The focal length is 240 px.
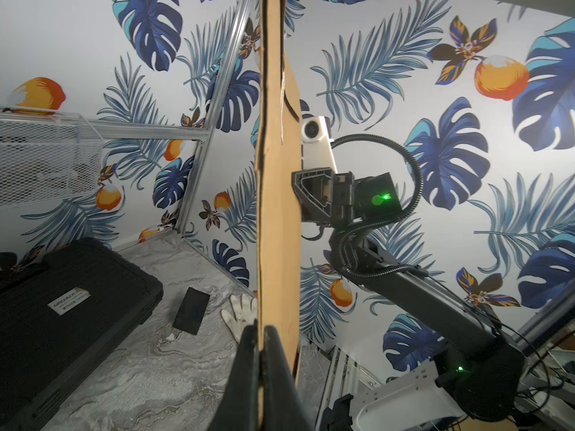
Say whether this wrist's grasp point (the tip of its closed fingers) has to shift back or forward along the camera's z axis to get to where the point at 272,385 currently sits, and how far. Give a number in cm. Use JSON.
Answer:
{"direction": "back", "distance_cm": 2.9}

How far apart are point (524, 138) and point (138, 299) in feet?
3.06

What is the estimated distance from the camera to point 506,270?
0.63m

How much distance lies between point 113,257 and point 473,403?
2.591 feet

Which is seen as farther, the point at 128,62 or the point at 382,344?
the point at 382,344

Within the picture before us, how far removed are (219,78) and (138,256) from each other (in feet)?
2.05

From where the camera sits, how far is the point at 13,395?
339 millimetres

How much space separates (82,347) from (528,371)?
714 mm

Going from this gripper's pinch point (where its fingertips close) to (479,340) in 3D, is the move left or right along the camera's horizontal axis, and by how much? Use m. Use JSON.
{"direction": "right", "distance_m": 0.285}

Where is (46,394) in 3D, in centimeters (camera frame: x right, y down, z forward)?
(-38.8, 27.0, 36.0)

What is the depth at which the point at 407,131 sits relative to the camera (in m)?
0.64

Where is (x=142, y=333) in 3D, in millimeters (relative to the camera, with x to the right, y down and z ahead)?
(-364, 275, 578)

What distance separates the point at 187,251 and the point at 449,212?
0.83m

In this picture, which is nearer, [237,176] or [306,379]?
[306,379]

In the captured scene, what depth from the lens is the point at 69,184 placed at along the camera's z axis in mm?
404

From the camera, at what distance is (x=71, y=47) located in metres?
0.40

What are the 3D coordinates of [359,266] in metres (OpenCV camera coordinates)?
(0.110, 0.074, 0.399)

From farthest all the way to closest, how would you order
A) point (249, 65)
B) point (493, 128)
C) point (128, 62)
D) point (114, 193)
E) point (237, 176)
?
point (237, 176), point (249, 65), point (114, 193), point (493, 128), point (128, 62)

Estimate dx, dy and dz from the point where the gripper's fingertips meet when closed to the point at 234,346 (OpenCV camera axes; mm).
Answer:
(-142, 295, 578)

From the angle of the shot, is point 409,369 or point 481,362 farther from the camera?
point 409,369

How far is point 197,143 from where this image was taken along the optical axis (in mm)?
867

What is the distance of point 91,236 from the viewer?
26.16 inches

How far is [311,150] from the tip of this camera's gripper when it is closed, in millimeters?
285

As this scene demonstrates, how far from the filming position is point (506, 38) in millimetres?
536

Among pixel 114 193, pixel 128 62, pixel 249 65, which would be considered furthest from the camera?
pixel 249 65

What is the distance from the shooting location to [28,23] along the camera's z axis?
332 millimetres

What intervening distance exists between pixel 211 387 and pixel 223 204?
1.813 ft
